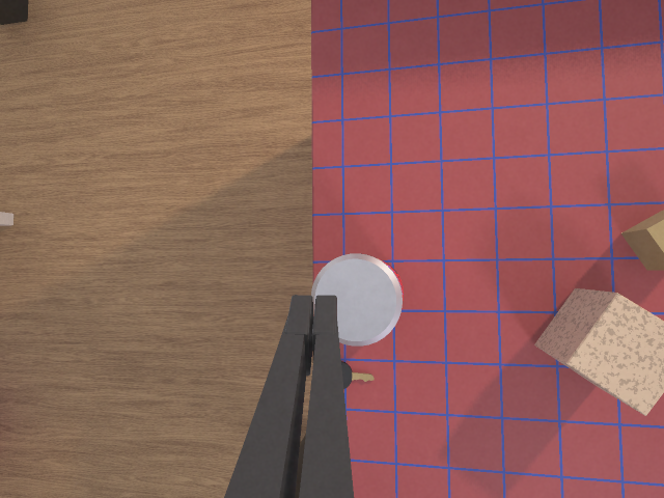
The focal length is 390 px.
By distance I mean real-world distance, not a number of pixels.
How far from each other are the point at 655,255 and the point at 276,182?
3.103 feet

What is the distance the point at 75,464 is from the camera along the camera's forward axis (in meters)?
1.22

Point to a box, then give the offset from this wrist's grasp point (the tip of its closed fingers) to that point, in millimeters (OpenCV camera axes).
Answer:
(610,346), offset (210, 45, 136)

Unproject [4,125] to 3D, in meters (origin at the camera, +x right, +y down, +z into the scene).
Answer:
(-1.108, -0.420, 1.335)

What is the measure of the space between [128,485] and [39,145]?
1.11 meters

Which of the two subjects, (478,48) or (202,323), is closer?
(478,48)

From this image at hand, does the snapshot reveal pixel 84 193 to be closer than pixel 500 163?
No

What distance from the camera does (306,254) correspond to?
3.673ft

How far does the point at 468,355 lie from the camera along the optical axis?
37.7 centimetres

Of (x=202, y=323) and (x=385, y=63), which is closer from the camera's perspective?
(x=385, y=63)

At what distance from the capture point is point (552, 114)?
0.38 meters

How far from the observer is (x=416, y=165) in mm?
396

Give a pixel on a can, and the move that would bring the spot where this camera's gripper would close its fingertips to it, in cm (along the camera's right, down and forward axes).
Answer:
[361, 297], offset (2.7, 0.8, 12.5)

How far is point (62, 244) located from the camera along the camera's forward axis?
1.27m

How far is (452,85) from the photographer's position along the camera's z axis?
1.291 ft

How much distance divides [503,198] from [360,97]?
0.581ft

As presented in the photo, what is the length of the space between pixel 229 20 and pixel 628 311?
1291mm

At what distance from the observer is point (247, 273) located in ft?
3.77

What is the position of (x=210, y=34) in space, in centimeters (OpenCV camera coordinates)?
(-37.5, -65.8, 121.2)

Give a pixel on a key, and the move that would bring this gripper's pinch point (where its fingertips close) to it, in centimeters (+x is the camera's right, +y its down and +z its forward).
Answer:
[353,376], offset (2.8, 10.1, 24.1)
